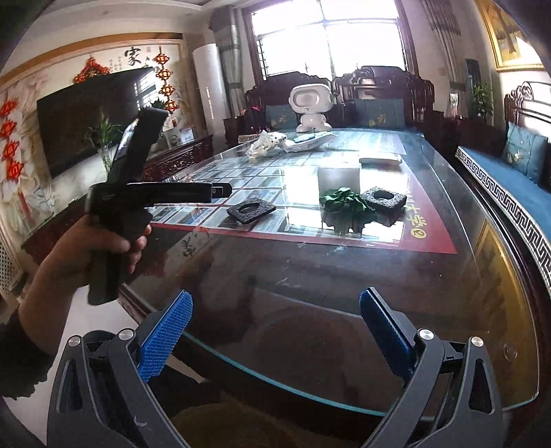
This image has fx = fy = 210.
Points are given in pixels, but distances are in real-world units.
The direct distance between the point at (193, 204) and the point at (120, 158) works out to 0.296m.
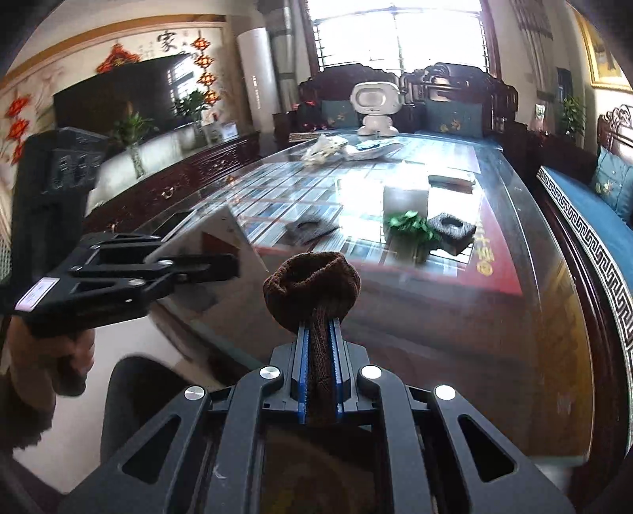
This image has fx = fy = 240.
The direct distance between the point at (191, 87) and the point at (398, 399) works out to 2.744m.
